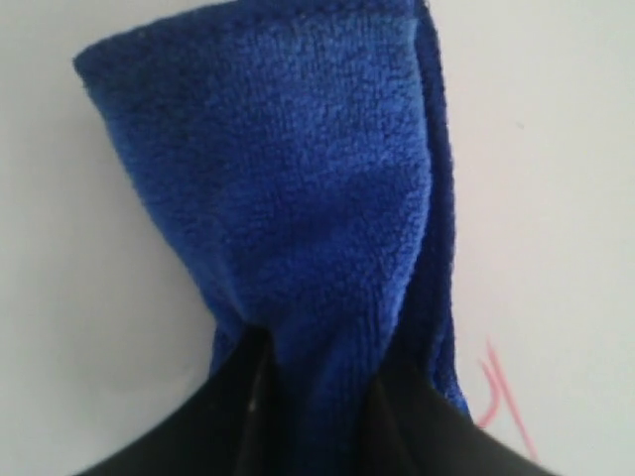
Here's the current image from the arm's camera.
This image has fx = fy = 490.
**Tell me which of the cloth located at [297, 198] and the red stroke located at [496, 392] is more distant from the lens.**
the red stroke

**Which has the larger distance to the camera, point [527, 343] or point [194, 102]?**
point [527, 343]

**How far is point [445, 47] from me, looking through this camera?**
about 148 millimeters

**Identify the one closer to the camera: point [379, 264] or point [264, 429].**
point [264, 429]

**distance from camera to point [368, 383]?**
about 82 millimeters

**Checking: how far is point [368, 383] from the cloth located at [297, 198]?**
about 36 millimeters

